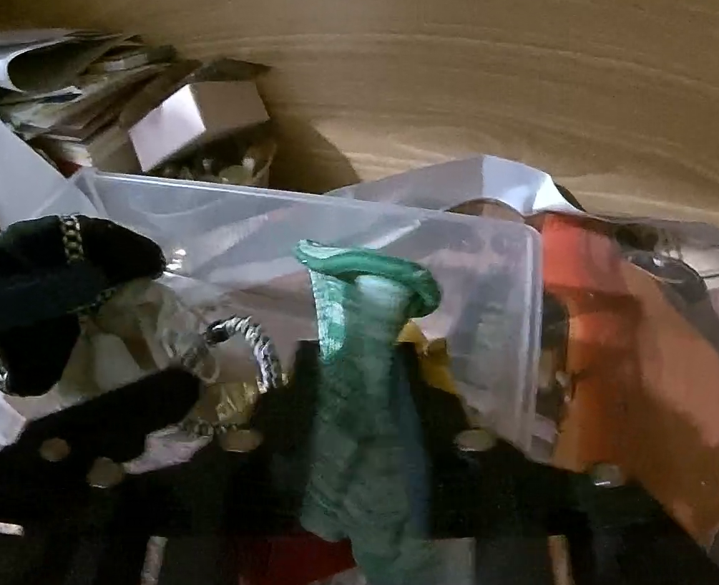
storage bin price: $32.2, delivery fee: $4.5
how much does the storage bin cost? the storage bin costs $32.2.
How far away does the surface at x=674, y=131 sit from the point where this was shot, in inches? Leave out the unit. 7.8
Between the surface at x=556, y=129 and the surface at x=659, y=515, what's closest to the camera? surface at x=659, y=515
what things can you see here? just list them green cloth-like item, clear plastic bin, braided loop, dark item with a chain, stacked papers, small box, orange item, wood panel
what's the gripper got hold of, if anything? it looks like it's holding a crumpled green cloth-like item between its black jaws.
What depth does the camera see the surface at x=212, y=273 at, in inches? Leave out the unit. 10.3
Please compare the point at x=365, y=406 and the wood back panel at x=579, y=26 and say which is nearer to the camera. point at x=365, y=406
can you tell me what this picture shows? a black gripper holds something green and crumpled over a clear plastic bin of odds and ends, with papers, a small box and a wooden panel behind it.
